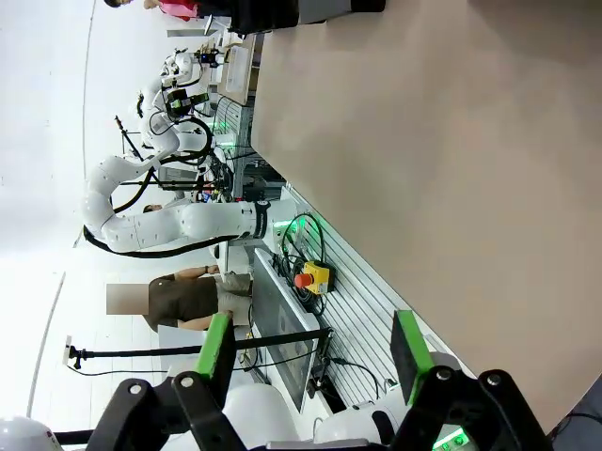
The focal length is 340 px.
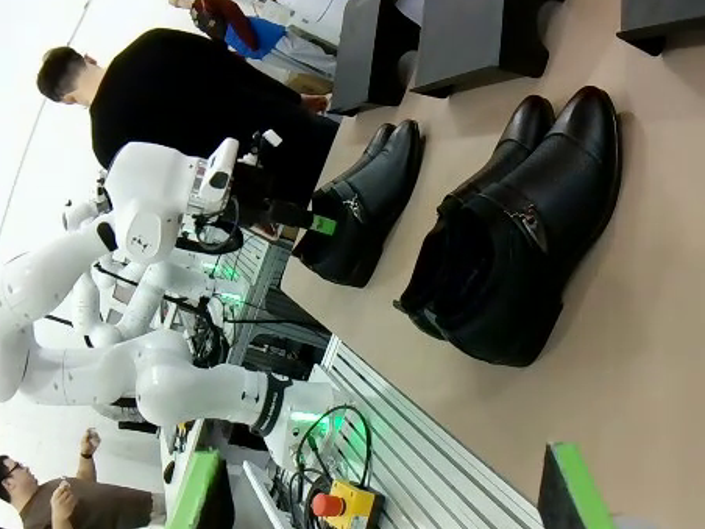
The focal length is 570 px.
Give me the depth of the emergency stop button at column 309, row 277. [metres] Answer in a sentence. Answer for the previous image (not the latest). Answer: The camera is separated from the emergency stop button at column 309, row 277 by 0.927 m.
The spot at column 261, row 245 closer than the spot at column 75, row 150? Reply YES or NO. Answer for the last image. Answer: YES
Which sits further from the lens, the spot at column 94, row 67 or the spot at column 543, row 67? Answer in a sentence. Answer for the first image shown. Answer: From the camera's viewpoint, the farther of the spot at column 543, row 67 and the spot at column 94, row 67 is the spot at column 94, row 67.
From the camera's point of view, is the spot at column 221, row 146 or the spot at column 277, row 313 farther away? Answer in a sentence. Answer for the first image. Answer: Given the spot at column 277, row 313 and the spot at column 221, row 146, the farther one from the lens is the spot at column 221, row 146.
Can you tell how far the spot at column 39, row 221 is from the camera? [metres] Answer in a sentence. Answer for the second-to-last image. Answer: The depth of the spot at column 39, row 221 is 4.088 m.
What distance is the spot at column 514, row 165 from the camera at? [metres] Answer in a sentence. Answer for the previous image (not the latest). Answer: Seen from the camera, the spot at column 514, row 165 lies at a depth of 0.298 m.
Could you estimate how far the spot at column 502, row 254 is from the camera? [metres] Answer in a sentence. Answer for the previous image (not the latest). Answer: The image puts the spot at column 502, row 254 at a depth of 0.317 m.
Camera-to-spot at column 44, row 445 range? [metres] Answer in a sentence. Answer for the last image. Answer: The camera sees the spot at column 44, row 445 at a depth of 3.740 m.
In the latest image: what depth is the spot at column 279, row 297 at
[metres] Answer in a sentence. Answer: In camera coordinates, the spot at column 279, row 297 has a depth of 2.259 m.
